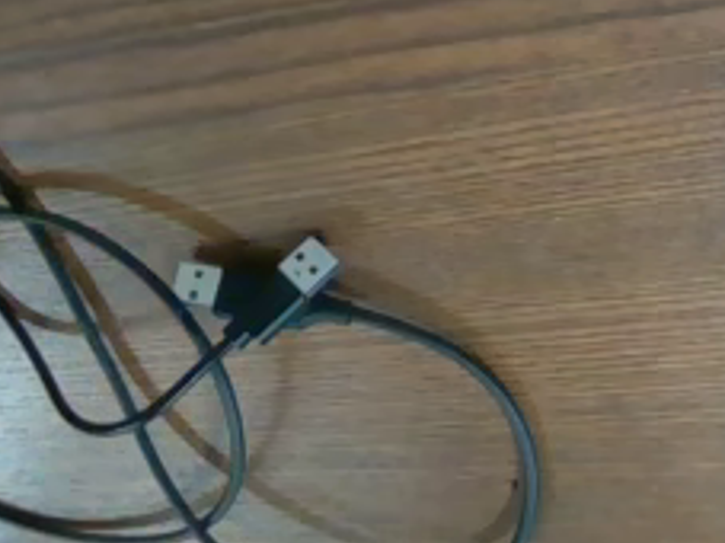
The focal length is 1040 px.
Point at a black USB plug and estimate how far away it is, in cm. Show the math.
Position in the image: (257, 295)
Edges: (206, 306), (331, 281)
Apparent size = sqrt((331 - 206)**2 + (306 - 281)**2) = 127 px
True size ~ 3.5 cm
Distance = focal length * true size / apparent size = 1040 * 3.5 / 127 = 28.7 cm
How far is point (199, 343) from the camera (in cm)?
29.9
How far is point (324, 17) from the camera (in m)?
0.246
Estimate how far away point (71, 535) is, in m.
0.353
